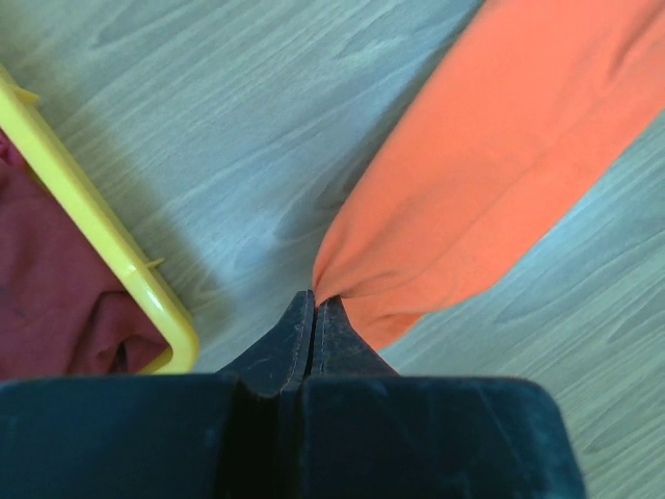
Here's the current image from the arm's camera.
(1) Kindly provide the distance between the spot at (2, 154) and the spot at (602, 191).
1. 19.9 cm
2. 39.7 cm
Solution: 2. 39.7 cm
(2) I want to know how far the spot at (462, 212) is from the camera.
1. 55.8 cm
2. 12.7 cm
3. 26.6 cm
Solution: 3. 26.6 cm
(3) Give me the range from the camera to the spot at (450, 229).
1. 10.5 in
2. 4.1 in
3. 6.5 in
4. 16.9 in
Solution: 1. 10.5 in
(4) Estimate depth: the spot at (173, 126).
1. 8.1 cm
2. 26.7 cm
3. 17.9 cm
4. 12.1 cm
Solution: 2. 26.7 cm
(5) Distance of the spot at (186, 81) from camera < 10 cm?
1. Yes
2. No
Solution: 2. No
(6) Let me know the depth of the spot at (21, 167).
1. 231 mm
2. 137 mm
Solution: 1. 231 mm
